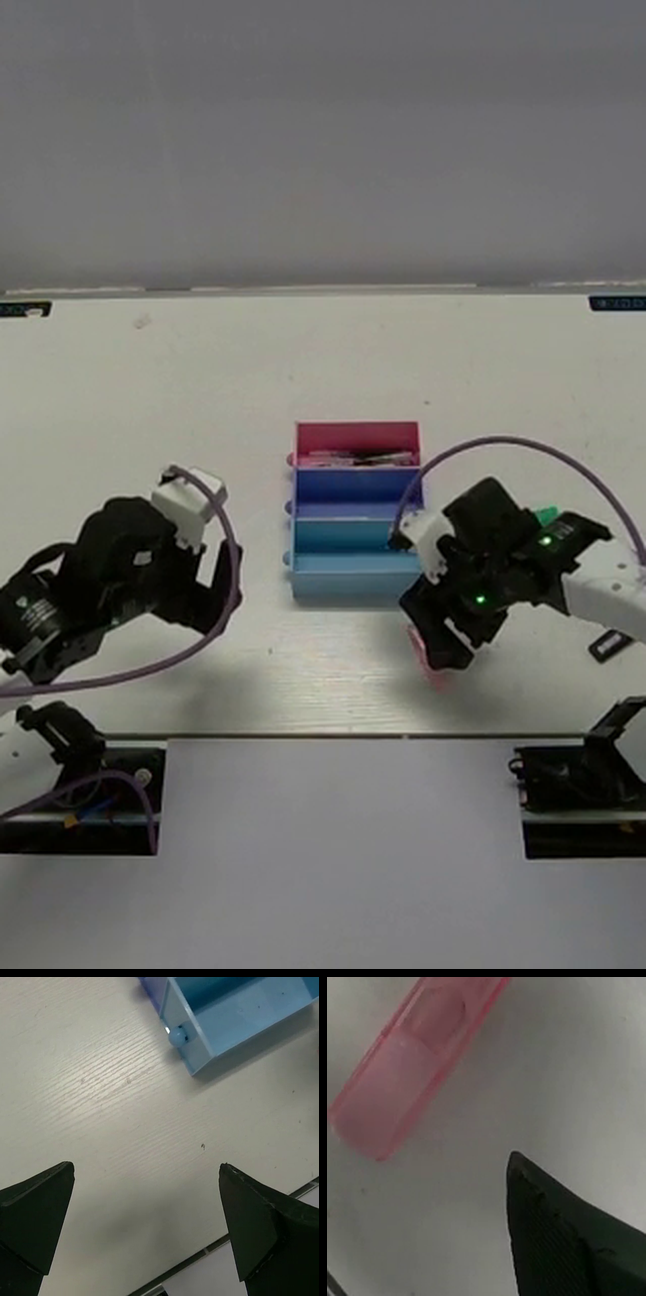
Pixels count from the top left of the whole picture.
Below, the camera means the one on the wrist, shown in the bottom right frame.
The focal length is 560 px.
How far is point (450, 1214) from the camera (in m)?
0.21
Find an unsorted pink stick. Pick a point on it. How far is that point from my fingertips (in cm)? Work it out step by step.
Where the fingertips would meet: at (386, 1163), depth ~ 14.9 cm
Unsorted pink stick: at (421, 1043), depth ~ 17.8 cm
Forward = object depth - fingertip depth = 17.8 - 14.9 = 2.9 cm
Right of the fingertips ~ 1.0 cm
Down from the fingertips ~ -3.5 cm
Total distance = sqrt(forward**2 + right**2 + down**2) = sqrt(2.9**2 + 1.0**2 + (-3.5)**2) = 4.7 cm
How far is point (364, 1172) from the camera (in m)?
0.21
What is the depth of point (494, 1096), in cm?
18.3
